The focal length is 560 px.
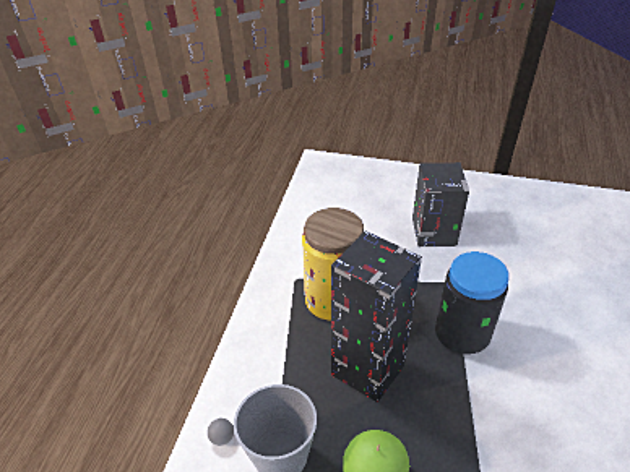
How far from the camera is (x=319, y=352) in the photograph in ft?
2.52

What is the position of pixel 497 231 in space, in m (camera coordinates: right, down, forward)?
(0.311, -0.008, 0.944)

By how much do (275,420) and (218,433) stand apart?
6.8 cm

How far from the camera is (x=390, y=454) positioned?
1.926ft

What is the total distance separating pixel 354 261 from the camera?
0.60m

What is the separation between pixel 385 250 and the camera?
610 mm

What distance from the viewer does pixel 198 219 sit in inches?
93.75

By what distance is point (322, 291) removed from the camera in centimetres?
76.3

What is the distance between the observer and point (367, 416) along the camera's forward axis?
2.279ft

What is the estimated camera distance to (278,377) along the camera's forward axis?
0.74m

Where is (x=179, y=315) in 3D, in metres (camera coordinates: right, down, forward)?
(-0.480, 0.284, 2.004)

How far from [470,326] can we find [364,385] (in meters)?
0.16

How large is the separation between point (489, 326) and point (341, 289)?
0.770 feet
